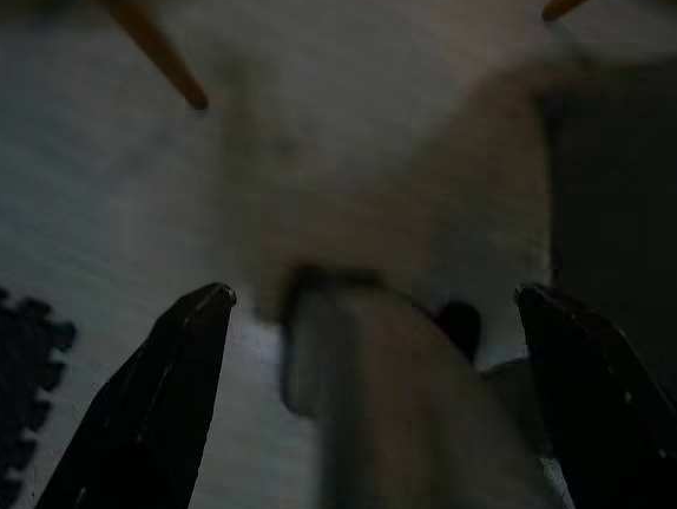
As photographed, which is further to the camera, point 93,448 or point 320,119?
point 320,119

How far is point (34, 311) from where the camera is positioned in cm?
58.9

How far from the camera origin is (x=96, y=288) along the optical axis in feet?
1.959

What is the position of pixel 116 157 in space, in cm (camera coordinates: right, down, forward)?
(-27.9, -12.1, 59.7)

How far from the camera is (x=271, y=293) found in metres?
0.608

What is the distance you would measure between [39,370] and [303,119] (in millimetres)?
456

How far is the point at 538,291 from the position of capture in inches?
4.27

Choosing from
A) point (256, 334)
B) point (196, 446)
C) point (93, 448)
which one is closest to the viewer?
point (93, 448)

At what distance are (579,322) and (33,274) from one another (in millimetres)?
655

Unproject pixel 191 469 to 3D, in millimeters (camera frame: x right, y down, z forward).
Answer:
(-26, 38, 85)

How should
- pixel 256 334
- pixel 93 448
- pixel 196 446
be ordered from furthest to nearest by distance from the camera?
pixel 256 334, pixel 196 446, pixel 93 448

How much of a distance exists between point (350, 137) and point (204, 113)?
0.189 metres

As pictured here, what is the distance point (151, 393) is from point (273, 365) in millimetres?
539

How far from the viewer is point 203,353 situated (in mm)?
92

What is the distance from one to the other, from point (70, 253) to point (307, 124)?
1.112 feet

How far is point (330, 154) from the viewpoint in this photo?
616mm

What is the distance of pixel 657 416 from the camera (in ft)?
0.226

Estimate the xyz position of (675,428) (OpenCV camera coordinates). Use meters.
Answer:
(0.048, 0.025, 0.067)

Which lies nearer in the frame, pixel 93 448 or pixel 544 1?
pixel 93 448

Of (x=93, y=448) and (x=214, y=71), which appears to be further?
(x=214, y=71)

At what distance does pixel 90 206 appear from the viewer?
595mm

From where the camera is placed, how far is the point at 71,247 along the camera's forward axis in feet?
1.952

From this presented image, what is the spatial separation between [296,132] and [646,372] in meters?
0.576
